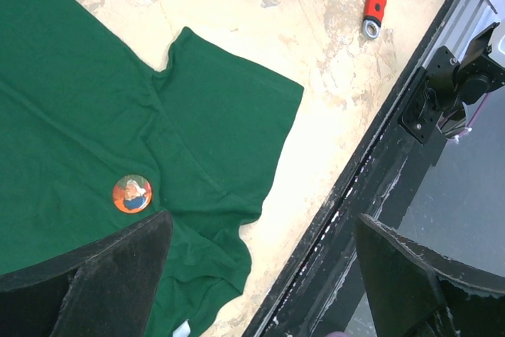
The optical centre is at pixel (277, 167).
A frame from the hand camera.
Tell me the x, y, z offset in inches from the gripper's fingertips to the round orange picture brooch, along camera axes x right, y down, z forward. (-6.2, 0.1, 7.8)
